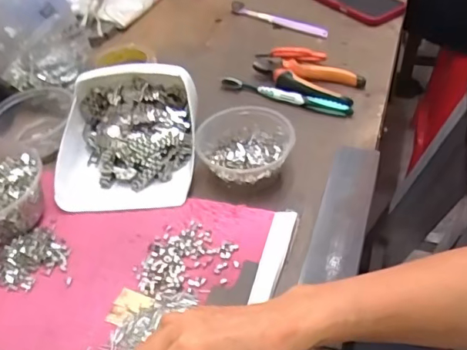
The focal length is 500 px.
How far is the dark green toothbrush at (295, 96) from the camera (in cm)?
65.9
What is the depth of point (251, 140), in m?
0.54
